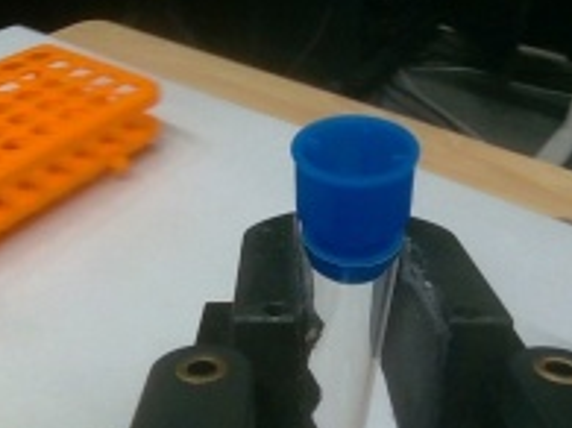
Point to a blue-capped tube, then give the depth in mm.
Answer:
(344,312), 84 mm

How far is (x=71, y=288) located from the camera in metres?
0.342

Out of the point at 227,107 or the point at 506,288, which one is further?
the point at 227,107

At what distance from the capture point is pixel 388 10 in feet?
6.049

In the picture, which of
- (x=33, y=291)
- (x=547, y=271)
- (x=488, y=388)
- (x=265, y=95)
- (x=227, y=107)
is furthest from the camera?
(x=265, y=95)

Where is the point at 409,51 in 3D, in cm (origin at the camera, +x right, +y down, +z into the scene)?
(39.2, -51.6, 204.9)

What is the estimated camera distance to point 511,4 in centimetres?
165.8

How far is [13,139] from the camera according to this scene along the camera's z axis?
0.374m

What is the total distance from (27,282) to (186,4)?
141.5 cm

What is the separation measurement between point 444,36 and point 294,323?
2.288 metres

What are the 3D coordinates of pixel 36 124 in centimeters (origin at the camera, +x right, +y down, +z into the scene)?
(-15.2, -5.4, 38.8)

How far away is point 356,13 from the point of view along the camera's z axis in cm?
162.8

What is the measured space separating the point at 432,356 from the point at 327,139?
1.18 inches

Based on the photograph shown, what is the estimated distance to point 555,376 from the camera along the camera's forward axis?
0.230ft

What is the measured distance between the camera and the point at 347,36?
164.3cm

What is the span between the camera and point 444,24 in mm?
2215

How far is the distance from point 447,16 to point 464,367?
2.228m

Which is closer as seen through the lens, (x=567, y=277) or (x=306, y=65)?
(x=567, y=277)
